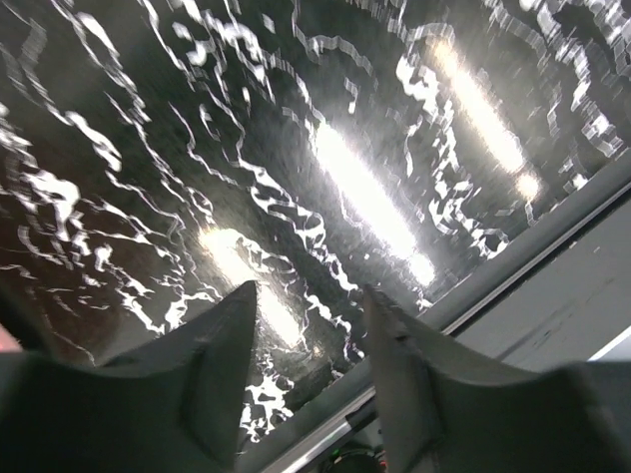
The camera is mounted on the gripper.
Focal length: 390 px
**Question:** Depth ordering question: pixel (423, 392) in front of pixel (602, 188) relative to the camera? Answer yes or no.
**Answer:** yes

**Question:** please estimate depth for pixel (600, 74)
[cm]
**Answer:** 36.4 cm, roughly.

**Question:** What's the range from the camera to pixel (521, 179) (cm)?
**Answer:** About 37.0 cm from the camera.

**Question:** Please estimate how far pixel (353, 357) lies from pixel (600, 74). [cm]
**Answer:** Best guess: 35.6 cm.

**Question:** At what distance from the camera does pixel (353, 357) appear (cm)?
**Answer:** Close to 37.6 cm.

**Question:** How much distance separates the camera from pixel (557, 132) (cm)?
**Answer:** 36.7 cm from the camera.

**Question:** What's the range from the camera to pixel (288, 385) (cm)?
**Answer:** Pixel (288, 385) sits about 37.2 cm away.

